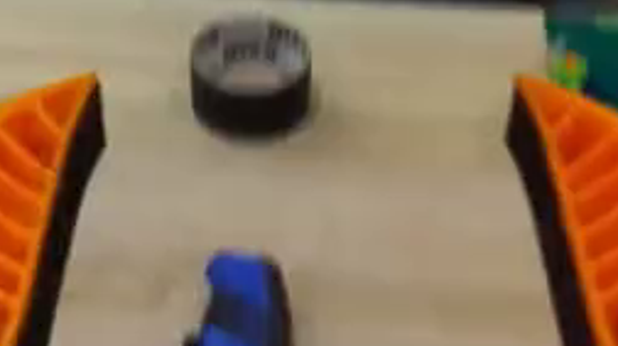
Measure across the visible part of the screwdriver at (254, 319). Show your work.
Real span: about 4.7 cm
Endpoints: (202, 319), (290, 319)
Span in pixels = 290 - 202 = 88 px
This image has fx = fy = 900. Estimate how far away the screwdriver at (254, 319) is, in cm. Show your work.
Depth = focal length * real span / span in pixels = 900 * 4.7 / 88 = 48.1 cm
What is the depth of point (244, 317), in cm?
47.2
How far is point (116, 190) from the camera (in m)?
0.583
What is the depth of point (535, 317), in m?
0.520
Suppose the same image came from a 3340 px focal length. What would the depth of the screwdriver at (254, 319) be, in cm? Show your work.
Depth = focal length * real span / span in pixels = 3340 * 4.7 / 88 = 178.4 cm
